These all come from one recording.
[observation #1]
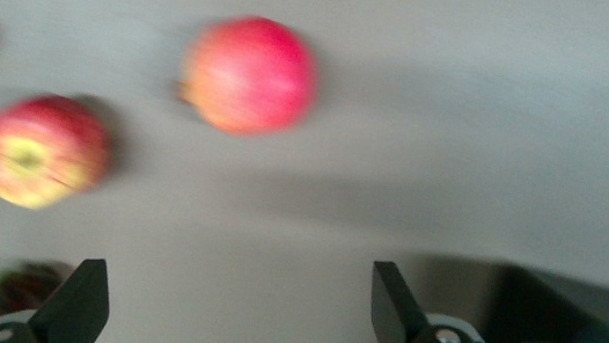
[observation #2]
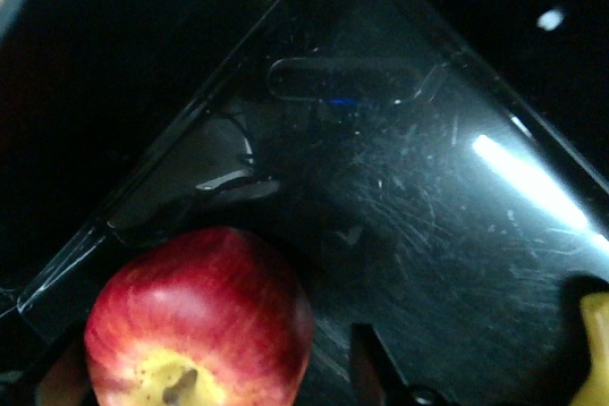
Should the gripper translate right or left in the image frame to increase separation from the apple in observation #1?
right
